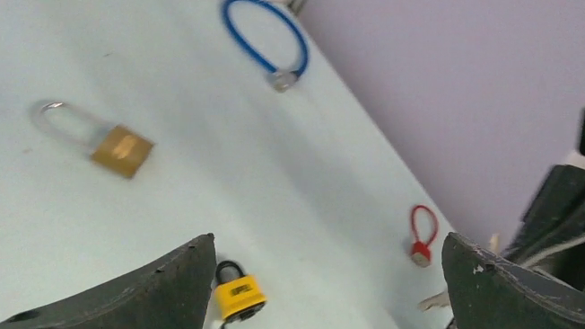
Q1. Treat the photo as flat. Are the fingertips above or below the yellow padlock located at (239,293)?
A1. Above.

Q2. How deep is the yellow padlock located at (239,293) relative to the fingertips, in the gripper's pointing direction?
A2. 102 millimeters.

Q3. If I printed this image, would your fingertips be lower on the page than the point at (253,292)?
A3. No.

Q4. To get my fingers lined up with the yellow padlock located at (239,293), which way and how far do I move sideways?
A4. 97 millimeters left.

